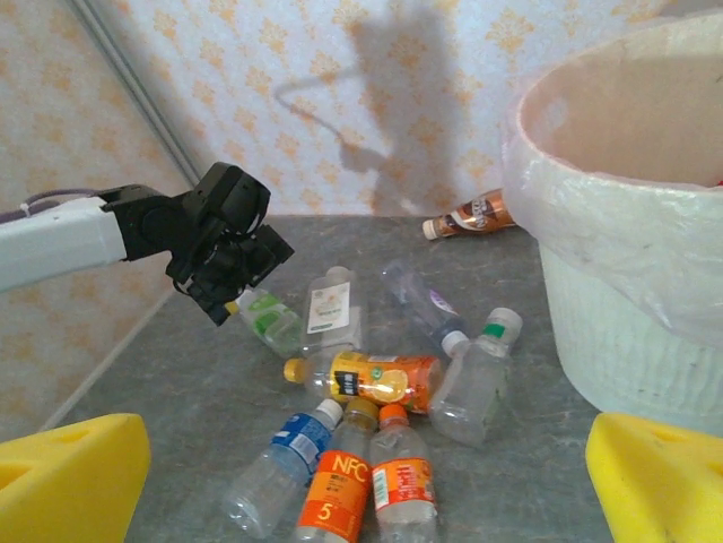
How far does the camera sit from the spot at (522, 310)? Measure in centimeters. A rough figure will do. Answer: about 58 centimeters
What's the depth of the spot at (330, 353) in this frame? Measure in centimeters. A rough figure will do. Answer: about 56 centimeters
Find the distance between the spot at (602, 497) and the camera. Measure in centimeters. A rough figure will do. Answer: about 9 centimeters
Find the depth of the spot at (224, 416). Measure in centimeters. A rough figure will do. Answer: about 61 centimeters
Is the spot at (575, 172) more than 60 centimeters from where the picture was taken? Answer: no
